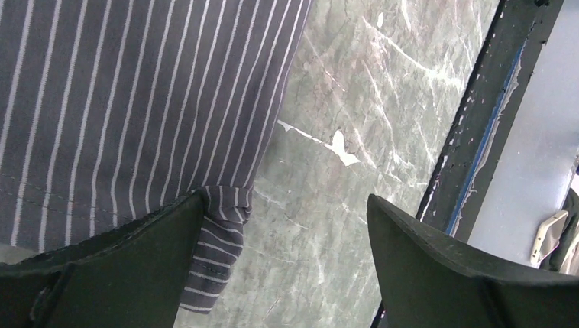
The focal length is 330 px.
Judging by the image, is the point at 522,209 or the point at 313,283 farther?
the point at 522,209

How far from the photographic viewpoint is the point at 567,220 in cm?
82.5

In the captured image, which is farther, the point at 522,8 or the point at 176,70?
the point at 522,8

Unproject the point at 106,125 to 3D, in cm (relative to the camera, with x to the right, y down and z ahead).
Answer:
(-6.7, -1.4, 12.2)

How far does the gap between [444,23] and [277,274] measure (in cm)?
21.7

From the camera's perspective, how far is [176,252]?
121 millimetres

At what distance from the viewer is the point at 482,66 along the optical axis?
29.7 centimetres

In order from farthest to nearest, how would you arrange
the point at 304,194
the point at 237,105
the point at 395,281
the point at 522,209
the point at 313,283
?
the point at 522,209
the point at 313,283
the point at 304,194
the point at 237,105
the point at 395,281

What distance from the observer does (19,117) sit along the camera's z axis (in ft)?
0.351

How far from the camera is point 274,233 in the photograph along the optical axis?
0.191 metres

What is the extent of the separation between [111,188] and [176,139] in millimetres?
31

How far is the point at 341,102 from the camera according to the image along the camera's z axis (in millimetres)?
198

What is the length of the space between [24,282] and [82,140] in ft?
0.247

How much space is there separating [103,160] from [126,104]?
2.2 cm

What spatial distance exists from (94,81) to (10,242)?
0.203ft

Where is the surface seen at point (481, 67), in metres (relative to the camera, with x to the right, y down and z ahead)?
(0.177, -0.088, 0.297)

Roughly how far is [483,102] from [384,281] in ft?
0.884

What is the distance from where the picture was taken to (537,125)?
0.426m

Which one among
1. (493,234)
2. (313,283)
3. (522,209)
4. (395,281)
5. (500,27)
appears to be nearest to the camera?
(395,281)

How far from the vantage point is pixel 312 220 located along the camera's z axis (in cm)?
20.8

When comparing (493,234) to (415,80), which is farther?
(493,234)

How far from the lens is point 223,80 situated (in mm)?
144

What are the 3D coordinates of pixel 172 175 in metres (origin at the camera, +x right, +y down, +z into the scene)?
(-0.050, 0.005, 0.141)
